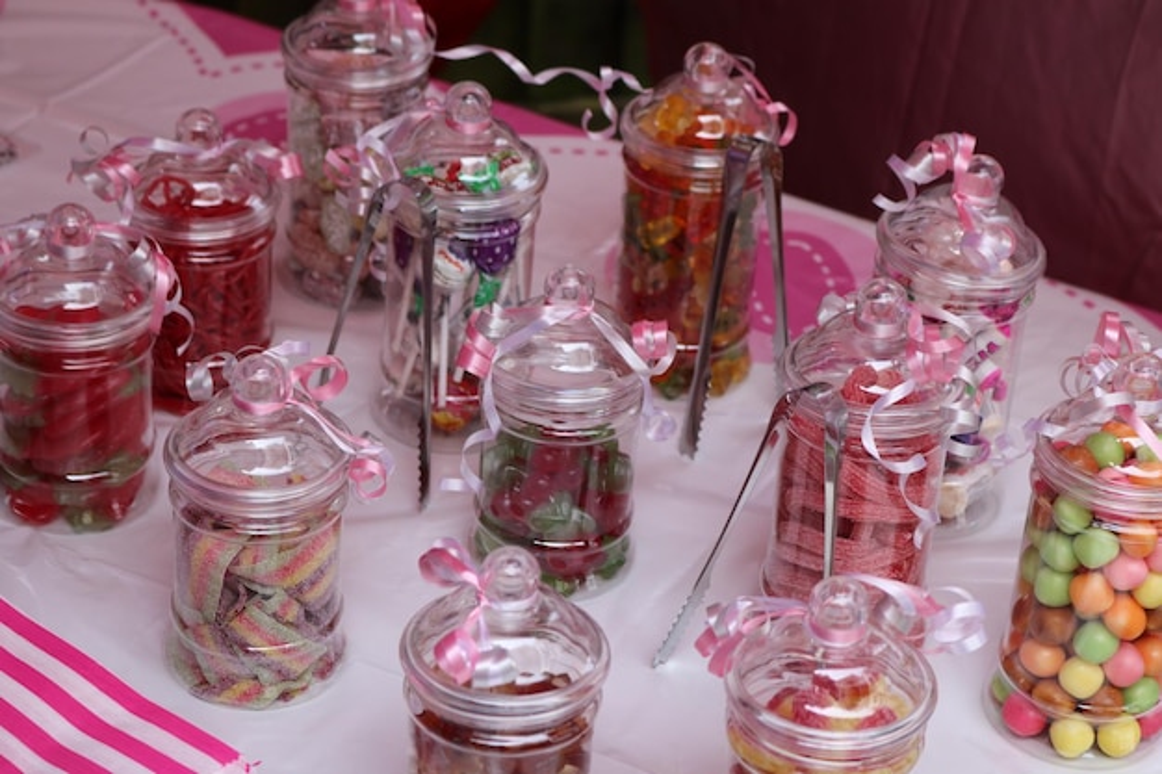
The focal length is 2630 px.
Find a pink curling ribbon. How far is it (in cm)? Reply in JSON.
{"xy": [906, 600], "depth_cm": 121.1}
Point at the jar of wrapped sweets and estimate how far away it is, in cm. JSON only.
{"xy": [966, 294], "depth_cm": 140.1}
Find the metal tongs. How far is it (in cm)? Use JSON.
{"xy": [427, 297], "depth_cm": 140.2}
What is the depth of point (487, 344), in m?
1.325
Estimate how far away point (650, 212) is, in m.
1.492
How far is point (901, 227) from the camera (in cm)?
143.4
